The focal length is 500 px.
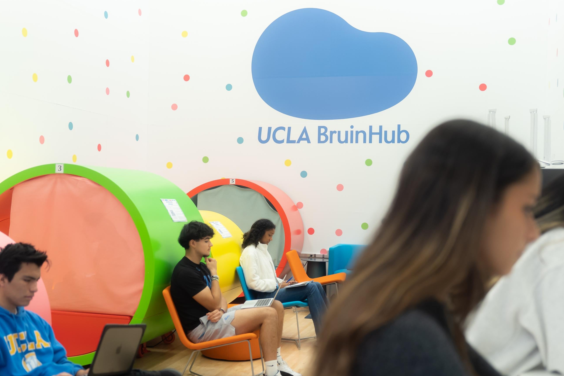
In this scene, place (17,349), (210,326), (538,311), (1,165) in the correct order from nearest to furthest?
(538,311), (17,349), (210,326), (1,165)

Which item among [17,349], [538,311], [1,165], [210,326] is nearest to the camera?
[538,311]

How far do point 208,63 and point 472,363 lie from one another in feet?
21.7

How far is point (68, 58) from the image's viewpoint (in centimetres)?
569

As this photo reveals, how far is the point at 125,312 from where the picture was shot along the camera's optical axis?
146 inches

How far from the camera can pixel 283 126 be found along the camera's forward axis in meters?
6.88

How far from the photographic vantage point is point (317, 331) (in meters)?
4.38

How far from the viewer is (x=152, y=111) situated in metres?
7.28

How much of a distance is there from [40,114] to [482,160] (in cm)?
532

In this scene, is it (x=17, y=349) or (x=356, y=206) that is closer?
(x=17, y=349)

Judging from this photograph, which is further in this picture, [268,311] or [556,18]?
[556,18]

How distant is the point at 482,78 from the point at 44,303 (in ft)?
18.1

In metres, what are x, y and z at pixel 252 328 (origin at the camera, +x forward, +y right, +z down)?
(3.80, -0.22, 1.07)

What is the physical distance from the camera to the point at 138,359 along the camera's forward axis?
14.1 feet

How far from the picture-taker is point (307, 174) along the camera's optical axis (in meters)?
6.77

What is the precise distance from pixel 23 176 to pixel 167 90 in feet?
11.8

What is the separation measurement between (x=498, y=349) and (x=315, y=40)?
5.92 metres

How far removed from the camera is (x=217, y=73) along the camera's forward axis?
23.3 ft

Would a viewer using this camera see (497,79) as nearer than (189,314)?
No

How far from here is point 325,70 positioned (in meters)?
6.78

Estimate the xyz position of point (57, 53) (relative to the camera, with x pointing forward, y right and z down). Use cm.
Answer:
(552, -242, -145)

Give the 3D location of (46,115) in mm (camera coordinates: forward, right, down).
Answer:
(5341, -2452, -754)

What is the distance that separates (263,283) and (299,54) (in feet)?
11.5
